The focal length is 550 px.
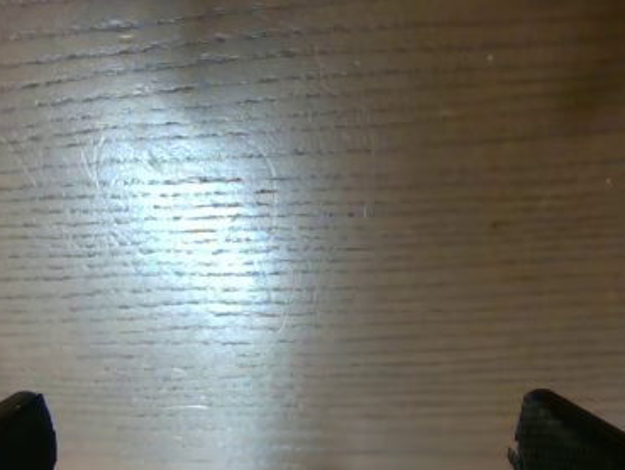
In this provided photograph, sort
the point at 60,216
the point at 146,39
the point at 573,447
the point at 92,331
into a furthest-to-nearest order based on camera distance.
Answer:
1. the point at 92,331
2. the point at 60,216
3. the point at 146,39
4. the point at 573,447

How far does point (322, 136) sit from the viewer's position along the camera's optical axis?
0.437ft

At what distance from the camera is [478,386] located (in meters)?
0.184

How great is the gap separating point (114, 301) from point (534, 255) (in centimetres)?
12.1

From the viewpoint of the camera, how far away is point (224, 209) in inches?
5.67

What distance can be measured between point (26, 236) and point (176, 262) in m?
0.042

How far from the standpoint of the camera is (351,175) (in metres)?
0.139

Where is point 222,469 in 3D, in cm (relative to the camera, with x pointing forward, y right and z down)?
(20.9, -3.5, 9.0)

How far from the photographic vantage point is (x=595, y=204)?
14.6cm

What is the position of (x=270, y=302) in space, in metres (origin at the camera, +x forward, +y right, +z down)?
(0.163, -0.013, 0.020)

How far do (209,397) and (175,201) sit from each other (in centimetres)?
7.8

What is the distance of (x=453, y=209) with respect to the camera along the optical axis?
0.478 feet

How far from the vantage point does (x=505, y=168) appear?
5.50 inches

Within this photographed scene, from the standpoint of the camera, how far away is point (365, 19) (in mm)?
119

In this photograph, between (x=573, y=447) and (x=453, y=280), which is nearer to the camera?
(x=573, y=447)

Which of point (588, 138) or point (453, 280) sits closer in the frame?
point (588, 138)

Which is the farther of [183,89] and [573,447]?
[183,89]

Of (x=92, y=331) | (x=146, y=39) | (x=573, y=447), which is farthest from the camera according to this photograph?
(x=92, y=331)

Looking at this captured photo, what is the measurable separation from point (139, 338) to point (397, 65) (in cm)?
11.1

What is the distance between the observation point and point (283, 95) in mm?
127

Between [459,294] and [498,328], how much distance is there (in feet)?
0.063

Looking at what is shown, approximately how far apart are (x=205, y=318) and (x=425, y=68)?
0.309ft

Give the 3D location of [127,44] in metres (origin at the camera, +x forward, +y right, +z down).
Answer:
(0.120, -0.041, -0.042)
